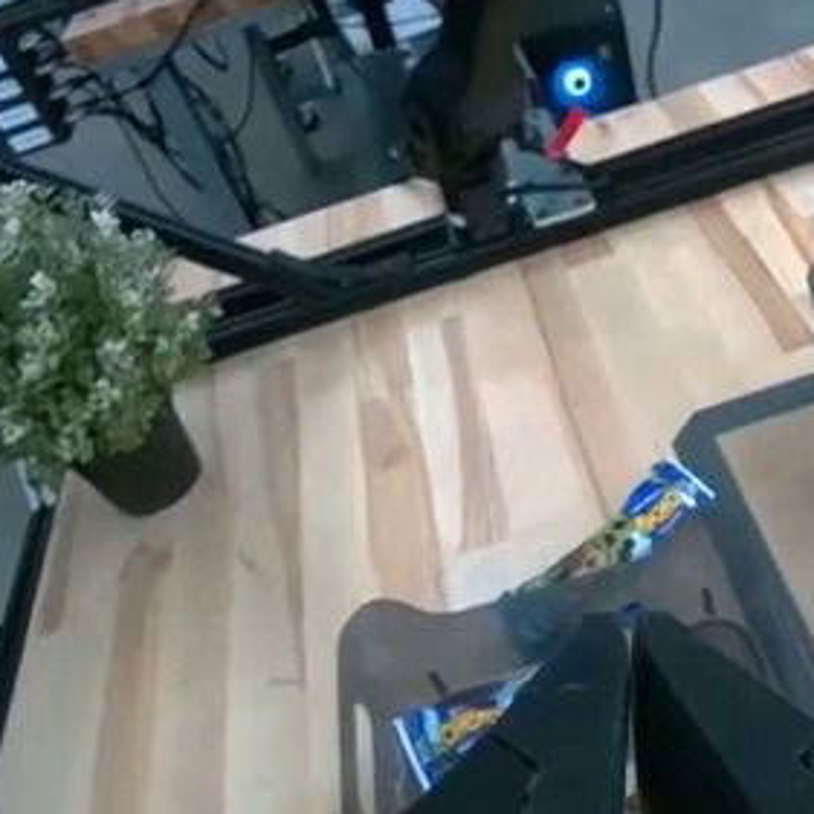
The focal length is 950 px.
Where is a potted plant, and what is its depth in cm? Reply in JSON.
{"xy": [33, 337], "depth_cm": 49.7}
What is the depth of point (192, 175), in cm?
170.7
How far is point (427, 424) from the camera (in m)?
0.639
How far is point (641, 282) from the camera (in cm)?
69.1
